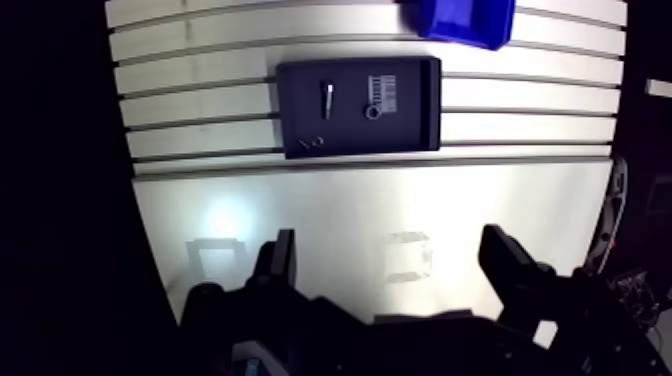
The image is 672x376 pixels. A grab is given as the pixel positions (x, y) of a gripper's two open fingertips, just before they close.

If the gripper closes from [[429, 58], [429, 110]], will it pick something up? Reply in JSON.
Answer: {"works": false, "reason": "too_narrow"}

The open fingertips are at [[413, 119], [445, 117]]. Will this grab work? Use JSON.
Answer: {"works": true}

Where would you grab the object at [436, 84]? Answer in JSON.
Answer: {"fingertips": [[414, 103], [444, 102]]}

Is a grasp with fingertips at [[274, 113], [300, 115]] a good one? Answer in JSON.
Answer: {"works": true}

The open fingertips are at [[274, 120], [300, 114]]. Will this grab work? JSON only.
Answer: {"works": true}

